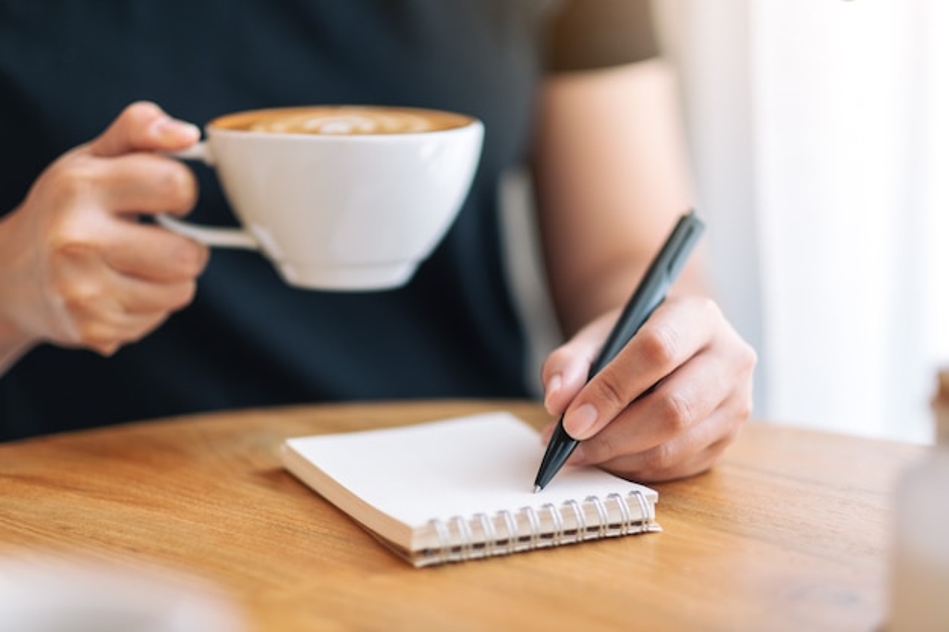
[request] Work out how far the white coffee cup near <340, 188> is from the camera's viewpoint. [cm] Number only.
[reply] 69.0
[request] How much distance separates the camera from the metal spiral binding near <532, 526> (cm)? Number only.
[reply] 61.2
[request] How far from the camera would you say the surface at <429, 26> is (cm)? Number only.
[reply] 92.8
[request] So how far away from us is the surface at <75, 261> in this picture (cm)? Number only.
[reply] 70.4
